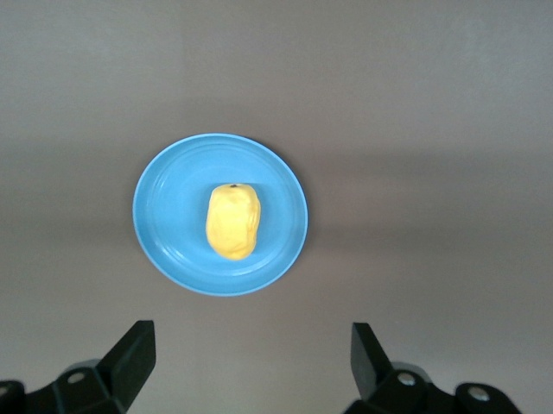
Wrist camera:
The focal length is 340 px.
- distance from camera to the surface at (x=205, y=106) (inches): 14
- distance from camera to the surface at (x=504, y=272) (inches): 17
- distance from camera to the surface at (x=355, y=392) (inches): 20
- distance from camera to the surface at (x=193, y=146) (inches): 14
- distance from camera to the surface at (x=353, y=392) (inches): 20
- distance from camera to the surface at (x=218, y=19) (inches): 13
